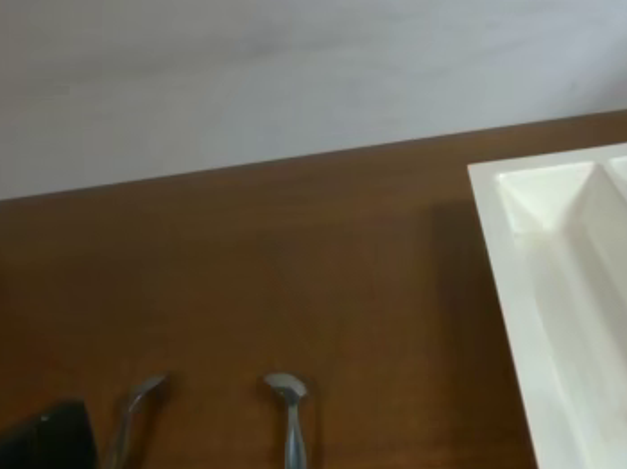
**Question:** The thin metal utensil at (117,450), relative to the gripper: left side or right side?
**Answer:** left

**Question:** distance from camera to the thin metal utensil at (117,450) (inches)? A rough figure will do.
**Answer:** 12

